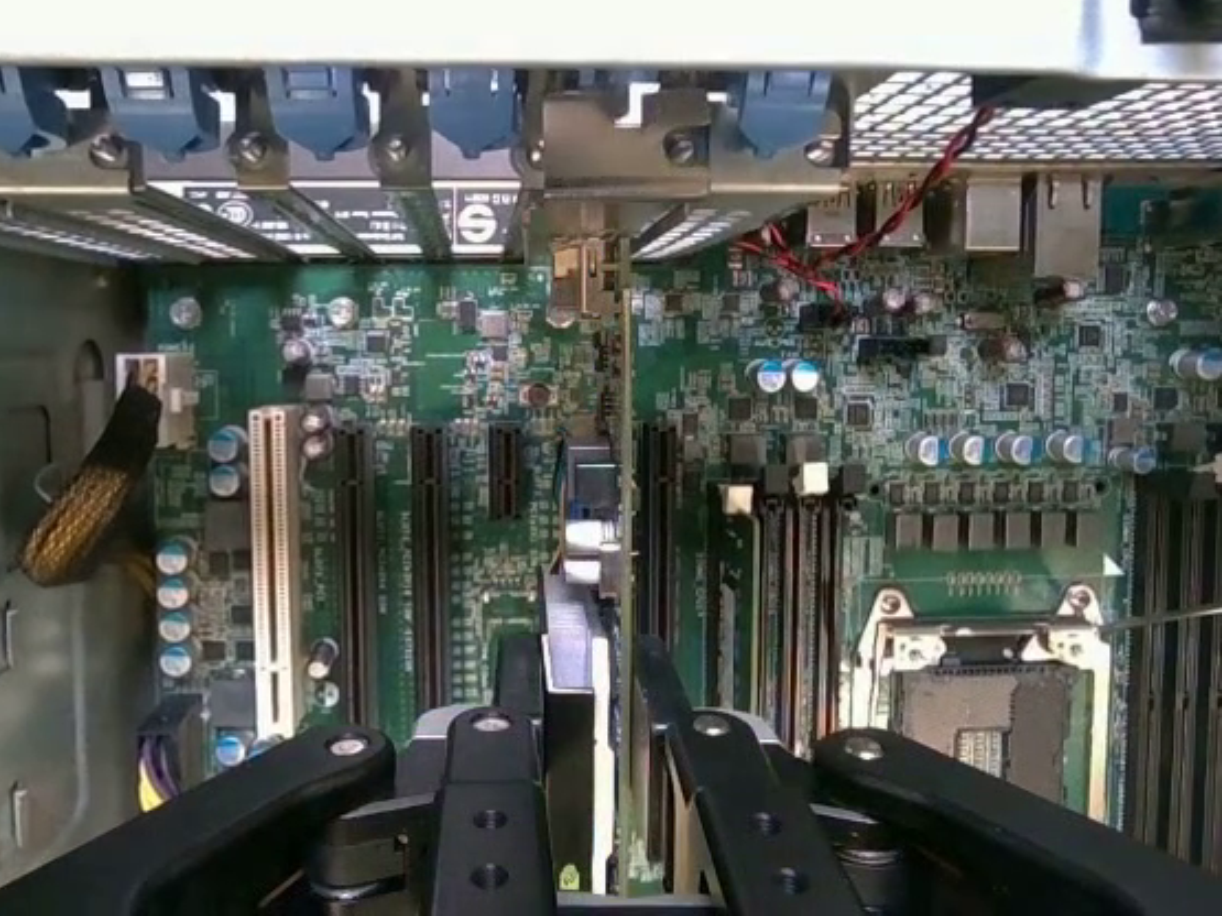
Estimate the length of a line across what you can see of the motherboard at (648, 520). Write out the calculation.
Actual span ≈ 27.5 cm
Edge pixels: (159, 536), (1147, 504)
Apparent span = √((1147 − 159)² + (536 − 504)²) = 989 px
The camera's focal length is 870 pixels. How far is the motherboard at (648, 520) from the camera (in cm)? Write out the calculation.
Depth = focal length × actual span ÷ apparent span = 870 × 27.5 ÷ 989 = 24.2 cm
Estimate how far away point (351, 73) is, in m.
0.11
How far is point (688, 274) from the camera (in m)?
0.23
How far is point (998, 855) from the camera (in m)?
0.08
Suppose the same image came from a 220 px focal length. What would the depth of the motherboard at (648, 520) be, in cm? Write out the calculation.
Depth = focal length × actual span ÷ apparent span = 220 × 27.5 ÷ 989 = 6.1 cm
